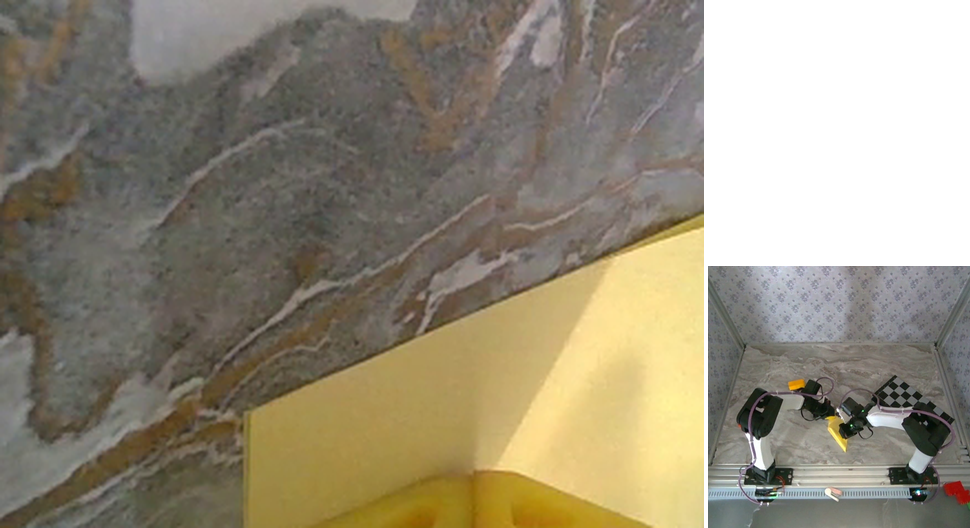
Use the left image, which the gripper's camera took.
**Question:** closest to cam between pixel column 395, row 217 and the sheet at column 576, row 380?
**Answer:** Pixel column 395, row 217.

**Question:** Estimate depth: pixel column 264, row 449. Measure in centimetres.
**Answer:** ~7.1 centimetres.

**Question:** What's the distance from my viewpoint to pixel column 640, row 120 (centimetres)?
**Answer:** ~8.7 centimetres.

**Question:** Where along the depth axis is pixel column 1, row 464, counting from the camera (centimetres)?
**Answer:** ~5.6 centimetres.

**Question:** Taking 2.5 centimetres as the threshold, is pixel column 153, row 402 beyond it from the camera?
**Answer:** Yes.

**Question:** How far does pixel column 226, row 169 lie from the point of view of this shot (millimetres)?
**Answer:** ~57 millimetres.

